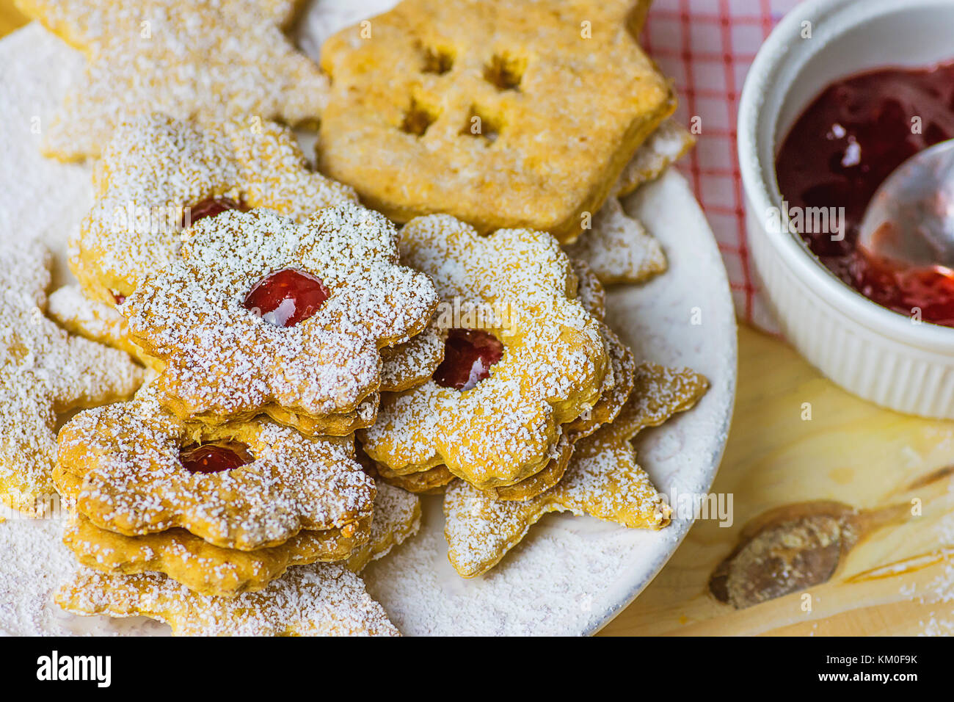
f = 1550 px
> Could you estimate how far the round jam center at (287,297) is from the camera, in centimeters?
29.1 cm
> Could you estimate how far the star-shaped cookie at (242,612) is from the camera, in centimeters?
28.3 cm
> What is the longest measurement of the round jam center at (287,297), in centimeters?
1.6 cm
